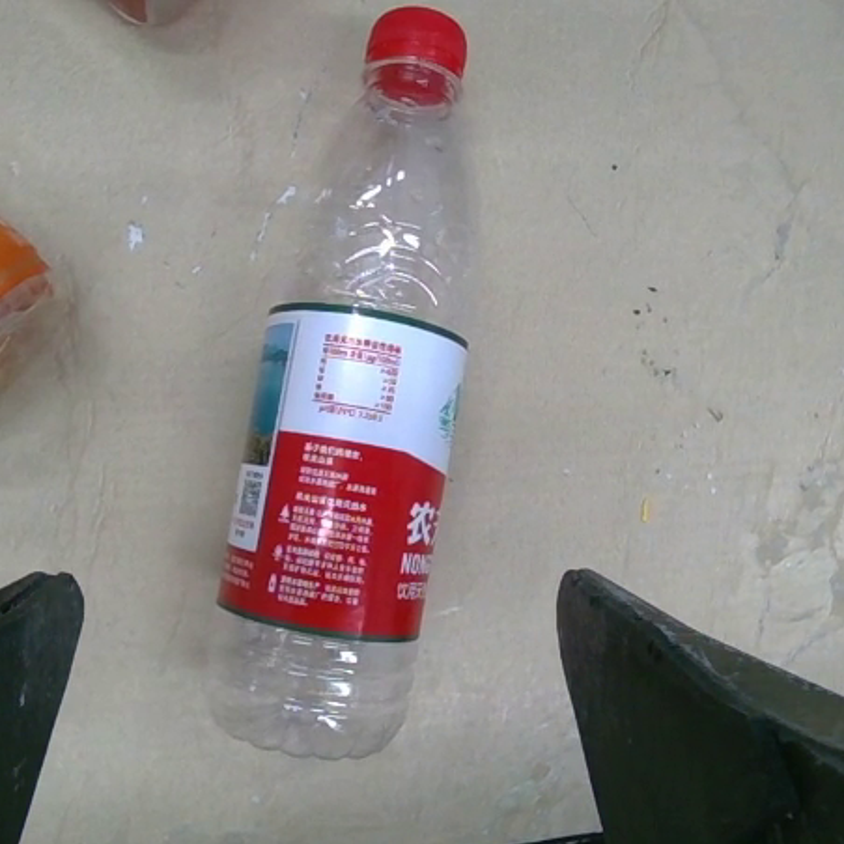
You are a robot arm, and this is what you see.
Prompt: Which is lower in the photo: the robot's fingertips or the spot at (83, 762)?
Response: The spot at (83, 762).

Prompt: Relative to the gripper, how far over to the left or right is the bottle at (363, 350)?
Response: 10 millimeters to the right.

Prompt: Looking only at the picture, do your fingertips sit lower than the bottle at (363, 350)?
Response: Yes.

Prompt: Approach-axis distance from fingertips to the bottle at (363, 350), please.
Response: Approx. 89 millimeters.

